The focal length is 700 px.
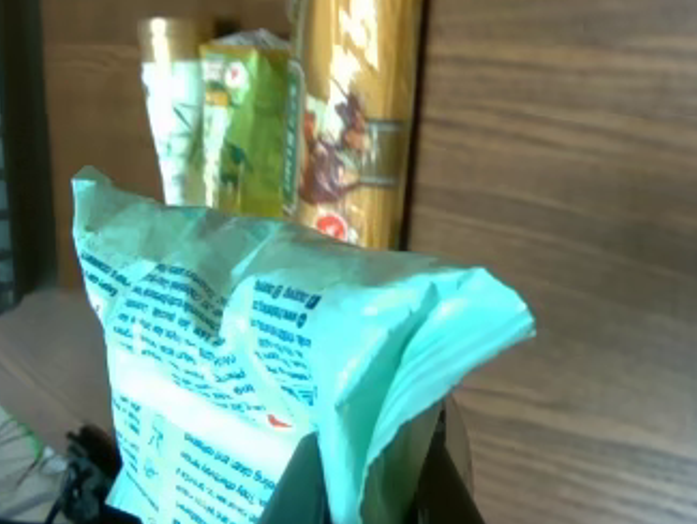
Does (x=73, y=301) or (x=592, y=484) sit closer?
(x=592, y=484)

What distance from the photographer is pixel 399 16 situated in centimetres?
32.0

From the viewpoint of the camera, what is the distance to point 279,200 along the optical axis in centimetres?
40.0

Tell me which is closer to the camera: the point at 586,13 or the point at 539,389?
the point at 586,13

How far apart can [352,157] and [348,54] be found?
0.049 m

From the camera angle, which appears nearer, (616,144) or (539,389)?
(616,144)

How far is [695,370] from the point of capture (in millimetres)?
277

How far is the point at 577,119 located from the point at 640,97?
0.091 feet

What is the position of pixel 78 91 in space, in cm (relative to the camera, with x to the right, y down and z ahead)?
(-23.1, -14.7, 59.6)

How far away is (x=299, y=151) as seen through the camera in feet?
1.170

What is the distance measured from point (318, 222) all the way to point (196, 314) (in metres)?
0.261

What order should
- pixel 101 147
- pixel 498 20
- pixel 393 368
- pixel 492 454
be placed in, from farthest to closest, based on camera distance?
pixel 101 147
pixel 492 454
pixel 498 20
pixel 393 368

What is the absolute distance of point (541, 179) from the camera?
0.309 m

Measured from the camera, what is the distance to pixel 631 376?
297 millimetres

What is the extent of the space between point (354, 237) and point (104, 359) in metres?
0.387

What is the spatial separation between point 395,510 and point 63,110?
0.628m

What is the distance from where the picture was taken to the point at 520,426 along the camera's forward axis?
0.342 m

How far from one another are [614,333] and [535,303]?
3.9cm

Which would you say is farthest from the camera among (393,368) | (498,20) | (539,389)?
(539,389)

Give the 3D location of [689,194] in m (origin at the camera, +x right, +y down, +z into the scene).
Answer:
(0.133, -0.026, 0.265)

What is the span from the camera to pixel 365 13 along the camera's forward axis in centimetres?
31.9

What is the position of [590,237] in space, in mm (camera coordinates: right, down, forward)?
(105, -11, 298)

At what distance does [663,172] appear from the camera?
270 millimetres
